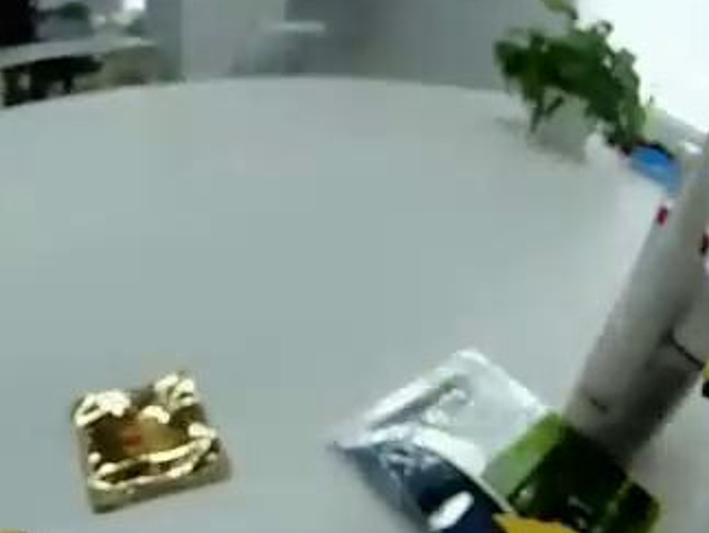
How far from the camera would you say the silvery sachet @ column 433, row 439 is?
21.8 centimeters

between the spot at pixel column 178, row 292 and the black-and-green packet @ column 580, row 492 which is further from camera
the spot at pixel column 178, row 292

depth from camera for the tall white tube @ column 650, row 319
19.0 centimeters

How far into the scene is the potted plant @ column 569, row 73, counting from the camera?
84.2 centimeters

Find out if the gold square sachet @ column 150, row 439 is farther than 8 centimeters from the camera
yes

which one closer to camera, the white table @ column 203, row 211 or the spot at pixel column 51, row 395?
the spot at pixel column 51, row 395

